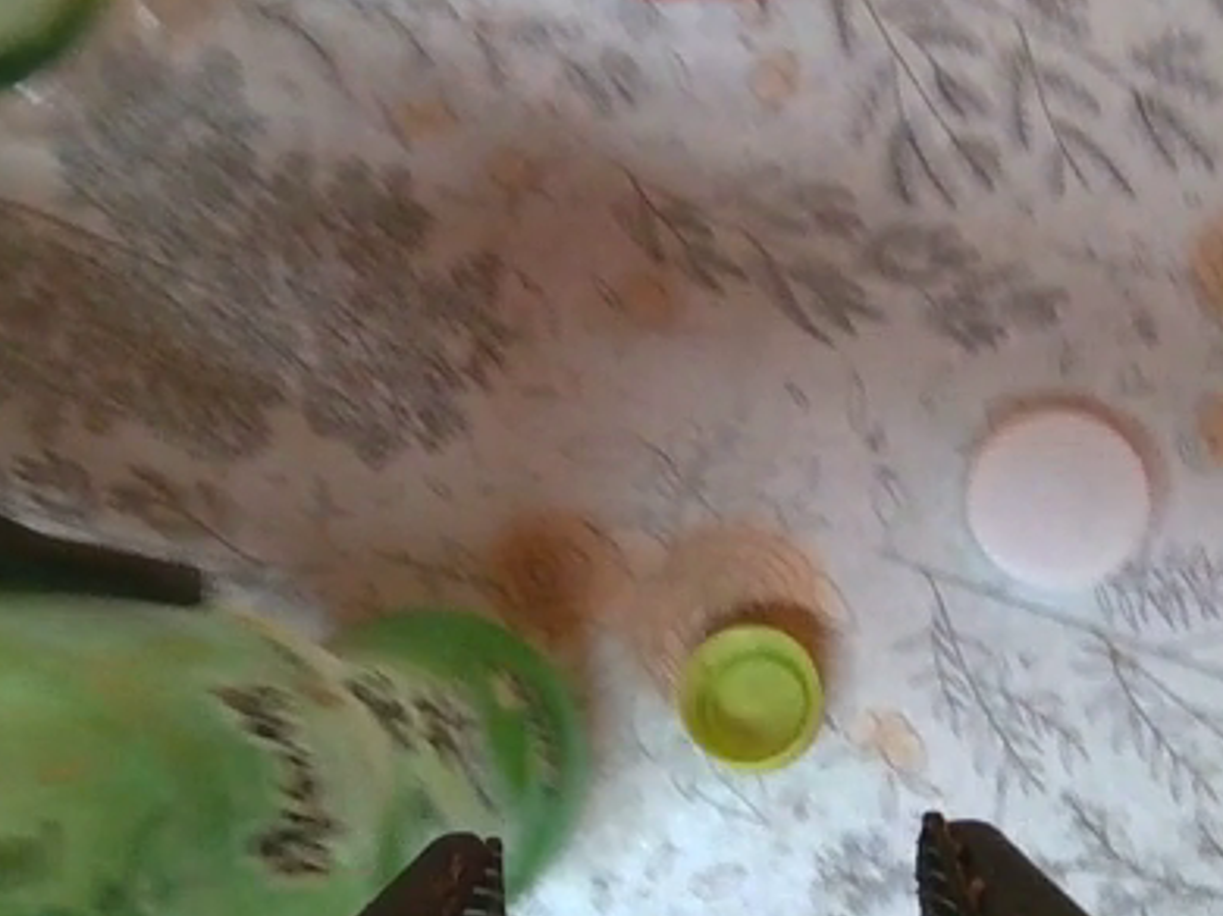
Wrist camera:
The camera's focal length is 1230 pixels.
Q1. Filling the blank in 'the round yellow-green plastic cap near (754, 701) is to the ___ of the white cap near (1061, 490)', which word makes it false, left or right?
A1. right

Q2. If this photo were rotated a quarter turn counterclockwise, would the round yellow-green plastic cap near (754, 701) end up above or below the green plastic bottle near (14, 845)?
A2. above

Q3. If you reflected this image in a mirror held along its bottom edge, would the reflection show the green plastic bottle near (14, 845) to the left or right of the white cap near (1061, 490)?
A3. left

